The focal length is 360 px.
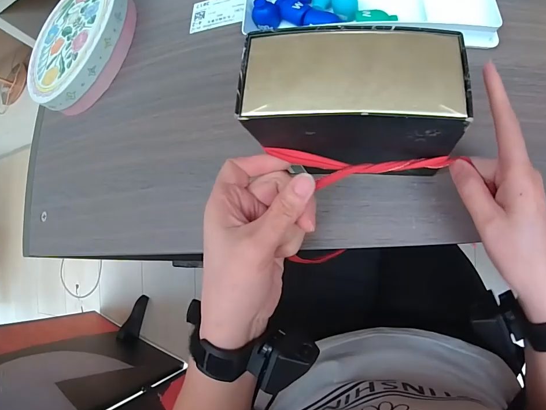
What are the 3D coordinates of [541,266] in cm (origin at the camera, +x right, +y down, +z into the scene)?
(18.1, 4.0, 18.9)

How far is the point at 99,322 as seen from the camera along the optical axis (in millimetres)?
1047

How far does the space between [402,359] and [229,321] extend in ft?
0.621

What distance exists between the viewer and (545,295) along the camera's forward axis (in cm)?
19.0

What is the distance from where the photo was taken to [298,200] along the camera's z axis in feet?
0.759

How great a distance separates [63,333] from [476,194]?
3.760 feet

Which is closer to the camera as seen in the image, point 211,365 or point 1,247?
point 211,365

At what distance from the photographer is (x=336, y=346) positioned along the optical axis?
0.344 metres

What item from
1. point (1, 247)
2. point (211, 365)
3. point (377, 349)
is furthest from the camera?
point (1, 247)

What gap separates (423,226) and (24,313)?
157.2cm

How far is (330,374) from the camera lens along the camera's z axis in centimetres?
32.4

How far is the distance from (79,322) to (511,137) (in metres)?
1.231

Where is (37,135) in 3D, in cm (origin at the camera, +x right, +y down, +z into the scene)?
(-35.8, -10.9, 44.3)

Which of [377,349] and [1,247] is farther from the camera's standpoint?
[1,247]

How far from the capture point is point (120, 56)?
1.328 ft

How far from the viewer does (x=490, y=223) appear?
202 millimetres

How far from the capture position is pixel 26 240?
16.70 inches

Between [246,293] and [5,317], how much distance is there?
161.3 cm

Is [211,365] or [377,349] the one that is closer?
[211,365]

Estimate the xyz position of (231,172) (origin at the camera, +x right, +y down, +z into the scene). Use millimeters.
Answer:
(-30, -24, 254)

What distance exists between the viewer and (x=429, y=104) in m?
0.175

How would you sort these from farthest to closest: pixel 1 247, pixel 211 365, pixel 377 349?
pixel 1 247 → pixel 377 349 → pixel 211 365

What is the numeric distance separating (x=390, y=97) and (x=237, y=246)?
0.130 meters
